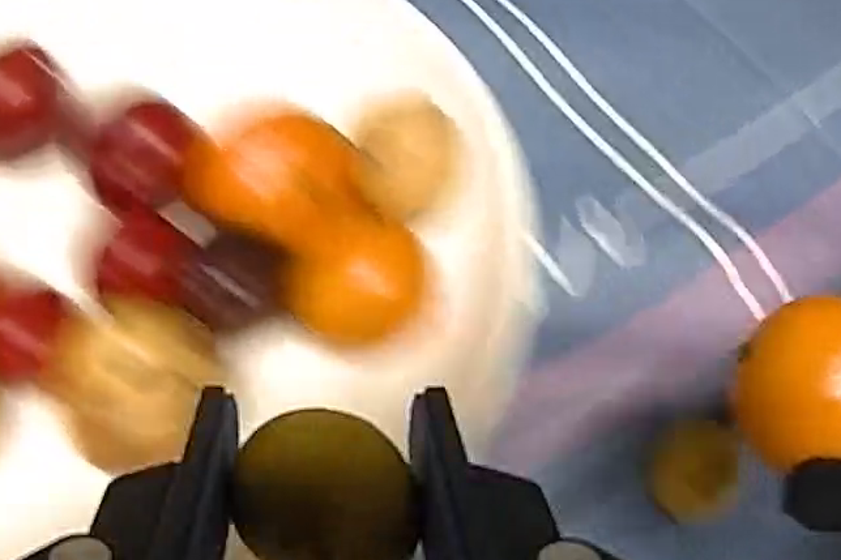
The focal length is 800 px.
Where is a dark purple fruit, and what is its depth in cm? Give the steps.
Location: (237, 274)
Endpoints: (226, 334), (238, 232)
Size in the image = sqrt((238 - 226)^2 + (334 - 232)^2) = 103 px
True size: about 2.6 cm
Depth = focal length * true size / size in the image = 800 * 2.6 / 103 = 20.2 cm
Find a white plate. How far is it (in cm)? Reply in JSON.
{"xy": [214, 15], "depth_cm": 29.0}
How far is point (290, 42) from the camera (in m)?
0.284
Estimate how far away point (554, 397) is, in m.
0.223
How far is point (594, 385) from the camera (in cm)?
22.4
